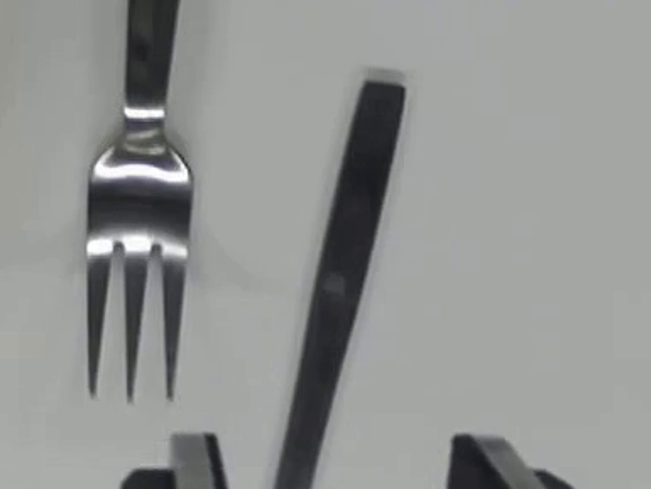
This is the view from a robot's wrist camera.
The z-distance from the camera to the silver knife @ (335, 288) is 11 inches.
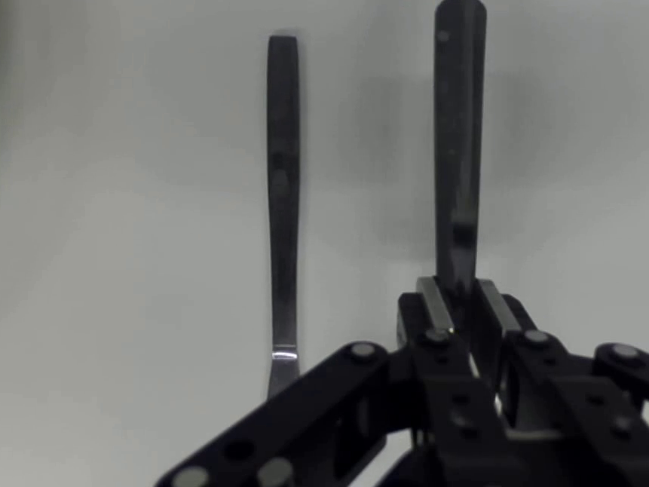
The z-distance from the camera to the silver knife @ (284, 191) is 7 inches.
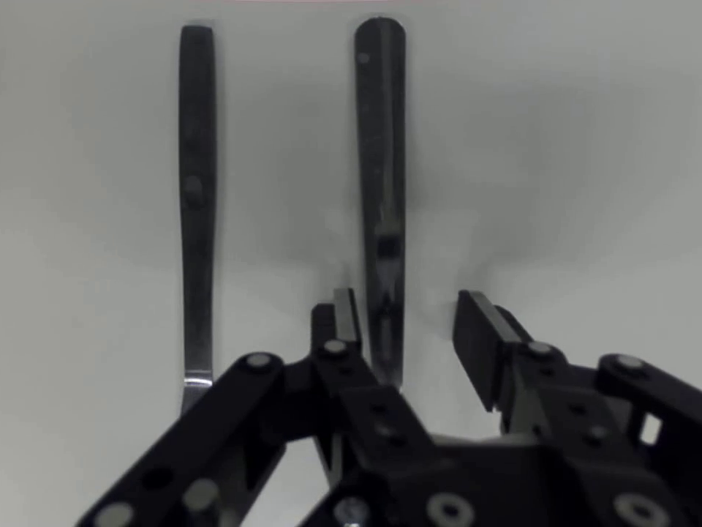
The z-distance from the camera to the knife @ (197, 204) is 6 inches.
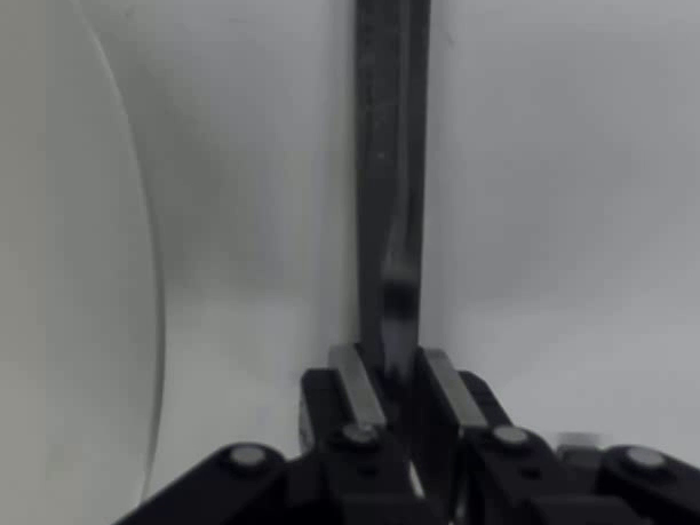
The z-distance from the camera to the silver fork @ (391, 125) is 6 inches.
